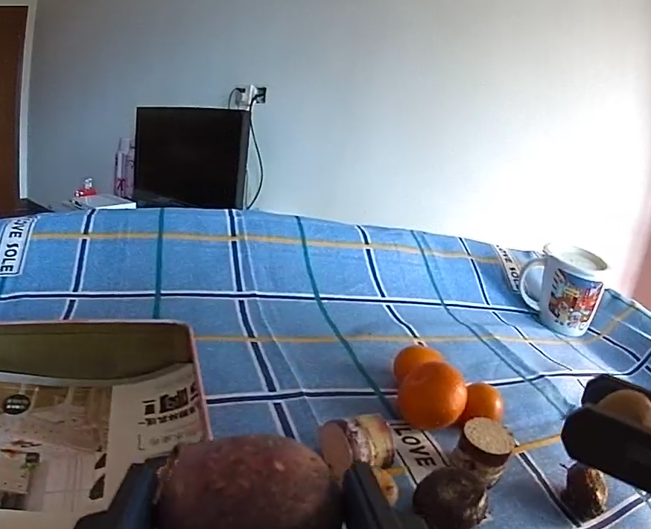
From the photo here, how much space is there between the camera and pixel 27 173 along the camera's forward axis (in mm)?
3667

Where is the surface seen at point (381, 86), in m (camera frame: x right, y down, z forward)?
(0.206, -0.614, 1.473)

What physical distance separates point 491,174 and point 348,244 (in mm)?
950

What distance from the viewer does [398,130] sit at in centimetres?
147.1

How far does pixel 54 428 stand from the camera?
21.0 cm

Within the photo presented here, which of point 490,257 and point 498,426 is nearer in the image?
point 498,426

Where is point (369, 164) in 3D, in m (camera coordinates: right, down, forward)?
(0.156, -0.350, 1.558)

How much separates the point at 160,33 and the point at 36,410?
8.015 feet

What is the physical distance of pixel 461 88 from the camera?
131.2 cm

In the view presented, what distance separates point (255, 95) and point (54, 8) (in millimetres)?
2737

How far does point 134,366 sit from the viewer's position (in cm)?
26.3

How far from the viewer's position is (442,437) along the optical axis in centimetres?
27.6

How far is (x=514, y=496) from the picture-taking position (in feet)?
0.76

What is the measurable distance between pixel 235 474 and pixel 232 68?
6.667ft

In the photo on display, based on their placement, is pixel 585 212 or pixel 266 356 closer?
pixel 266 356

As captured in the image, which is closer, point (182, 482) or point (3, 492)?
point (182, 482)

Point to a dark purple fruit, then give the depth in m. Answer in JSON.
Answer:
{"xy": [251, 515], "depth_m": 0.087}

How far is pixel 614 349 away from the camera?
494mm
